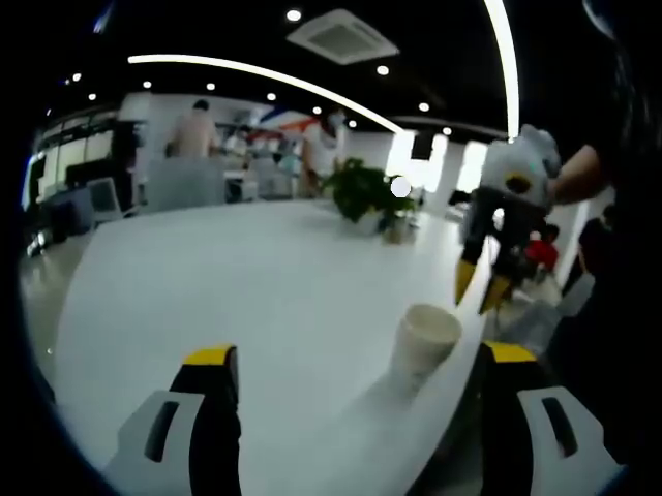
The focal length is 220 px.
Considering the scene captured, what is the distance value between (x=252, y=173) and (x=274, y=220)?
196.0 cm

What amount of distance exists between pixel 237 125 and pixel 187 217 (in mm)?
4605

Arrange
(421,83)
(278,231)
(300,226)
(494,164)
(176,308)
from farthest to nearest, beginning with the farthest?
(421,83)
(300,226)
(278,231)
(176,308)
(494,164)

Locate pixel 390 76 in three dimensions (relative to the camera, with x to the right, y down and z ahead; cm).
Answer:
(63.9, -310.1, 288.2)

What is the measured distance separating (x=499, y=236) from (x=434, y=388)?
22.8 centimetres

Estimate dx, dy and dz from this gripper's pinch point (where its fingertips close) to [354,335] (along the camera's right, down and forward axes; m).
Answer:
(0.003, 0.085, 0.230)

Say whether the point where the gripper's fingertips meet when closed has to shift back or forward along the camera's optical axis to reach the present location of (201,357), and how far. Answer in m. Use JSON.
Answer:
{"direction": "back", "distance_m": 0.047}

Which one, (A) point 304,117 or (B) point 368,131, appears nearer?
(A) point 304,117

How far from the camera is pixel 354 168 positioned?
32.19 inches

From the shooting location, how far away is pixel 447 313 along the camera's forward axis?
10.12 inches

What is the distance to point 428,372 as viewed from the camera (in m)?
0.23

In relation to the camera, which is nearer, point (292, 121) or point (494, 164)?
point (494, 164)

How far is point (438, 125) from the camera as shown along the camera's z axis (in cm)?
431.5

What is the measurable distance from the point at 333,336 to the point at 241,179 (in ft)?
9.04

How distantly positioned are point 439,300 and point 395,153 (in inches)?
228.77

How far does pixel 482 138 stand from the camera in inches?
164.15

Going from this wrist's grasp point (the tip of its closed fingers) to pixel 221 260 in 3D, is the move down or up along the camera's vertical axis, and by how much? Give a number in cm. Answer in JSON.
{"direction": "up", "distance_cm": 3.5}

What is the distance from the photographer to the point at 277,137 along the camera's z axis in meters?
4.63

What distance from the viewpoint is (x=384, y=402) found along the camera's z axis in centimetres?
23.7

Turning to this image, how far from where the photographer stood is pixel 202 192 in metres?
0.90

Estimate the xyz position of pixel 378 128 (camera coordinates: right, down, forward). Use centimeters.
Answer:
(68.1, -353.8, 544.8)

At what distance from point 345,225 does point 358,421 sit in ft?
2.81

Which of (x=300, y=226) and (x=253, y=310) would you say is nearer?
(x=253, y=310)

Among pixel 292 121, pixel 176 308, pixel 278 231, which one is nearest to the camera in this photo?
pixel 176 308

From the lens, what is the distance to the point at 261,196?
238.9 centimetres

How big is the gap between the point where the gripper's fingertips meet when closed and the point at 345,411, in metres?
0.17

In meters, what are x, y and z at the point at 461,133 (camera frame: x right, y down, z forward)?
(2.713, -3.036, 4.451)
